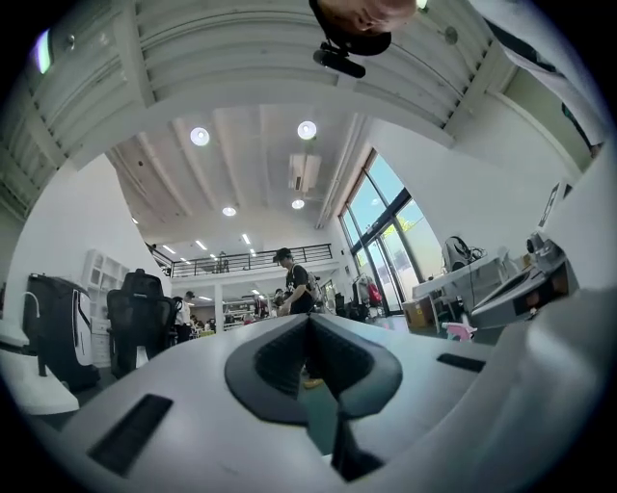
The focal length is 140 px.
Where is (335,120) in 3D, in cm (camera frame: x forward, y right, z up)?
(376.9, 89.6, 394.3)

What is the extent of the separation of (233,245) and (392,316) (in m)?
7.237

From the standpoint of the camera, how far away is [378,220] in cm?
397.4

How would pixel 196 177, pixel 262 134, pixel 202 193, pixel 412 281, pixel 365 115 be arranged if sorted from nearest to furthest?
pixel 365 115, pixel 412 281, pixel 262 134, pixel 196 177, pixel 202 193

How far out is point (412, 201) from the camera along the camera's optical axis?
2.818 m

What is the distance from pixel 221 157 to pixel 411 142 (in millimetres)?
5848

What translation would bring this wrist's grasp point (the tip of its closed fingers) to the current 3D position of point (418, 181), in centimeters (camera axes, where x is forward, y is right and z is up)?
(216.3, 215.0, 127.0)

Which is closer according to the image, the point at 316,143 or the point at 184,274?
the point at 316,143

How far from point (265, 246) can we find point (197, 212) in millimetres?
4073

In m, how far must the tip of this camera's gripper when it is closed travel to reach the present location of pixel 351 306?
5.486

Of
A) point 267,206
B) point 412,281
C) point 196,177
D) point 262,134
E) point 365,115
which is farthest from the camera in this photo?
point 267,206

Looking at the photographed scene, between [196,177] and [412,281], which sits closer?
[412,281]

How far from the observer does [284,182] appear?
19.378 ft

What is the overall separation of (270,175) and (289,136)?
1799 mm

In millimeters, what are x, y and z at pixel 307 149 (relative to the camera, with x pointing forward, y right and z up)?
(4664, 8, 3390)

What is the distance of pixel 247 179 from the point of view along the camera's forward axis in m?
5.539

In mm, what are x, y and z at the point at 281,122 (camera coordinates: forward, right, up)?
(3744, -806, 3821)

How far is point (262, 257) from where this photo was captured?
6261 millimetres

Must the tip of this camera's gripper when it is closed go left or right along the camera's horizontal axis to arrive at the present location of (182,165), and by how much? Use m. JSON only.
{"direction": "left", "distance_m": 4.646}

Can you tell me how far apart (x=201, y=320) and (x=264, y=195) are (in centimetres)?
687.5

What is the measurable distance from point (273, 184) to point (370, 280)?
5326mm

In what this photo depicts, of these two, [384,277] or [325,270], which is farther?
[325,270]

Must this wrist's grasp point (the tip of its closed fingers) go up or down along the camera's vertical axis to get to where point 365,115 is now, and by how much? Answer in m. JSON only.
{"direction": "up", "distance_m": 1.402}

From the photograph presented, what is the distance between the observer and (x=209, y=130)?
3465mm

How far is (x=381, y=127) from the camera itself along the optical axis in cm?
276.3

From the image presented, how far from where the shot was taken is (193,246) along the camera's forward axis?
614.1cm

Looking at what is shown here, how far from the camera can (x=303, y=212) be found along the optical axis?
748.5cm
